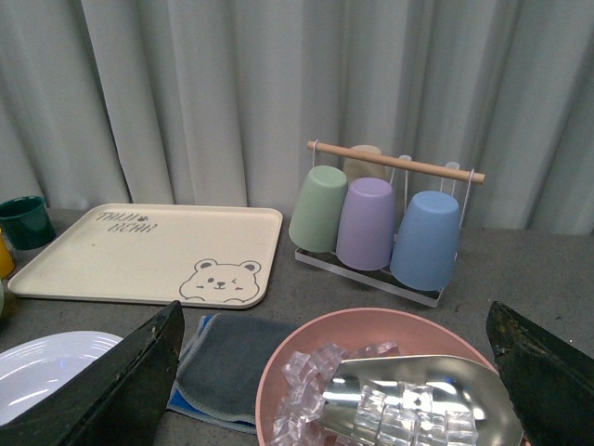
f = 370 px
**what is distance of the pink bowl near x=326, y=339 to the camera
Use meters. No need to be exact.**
0.36

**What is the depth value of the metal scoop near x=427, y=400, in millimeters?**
285

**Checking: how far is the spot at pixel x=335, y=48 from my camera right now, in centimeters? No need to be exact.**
57

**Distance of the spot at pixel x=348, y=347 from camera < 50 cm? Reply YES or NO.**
YES

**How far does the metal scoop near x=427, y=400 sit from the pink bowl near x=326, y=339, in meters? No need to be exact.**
0.11

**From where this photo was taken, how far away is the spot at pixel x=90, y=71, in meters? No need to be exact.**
0.61

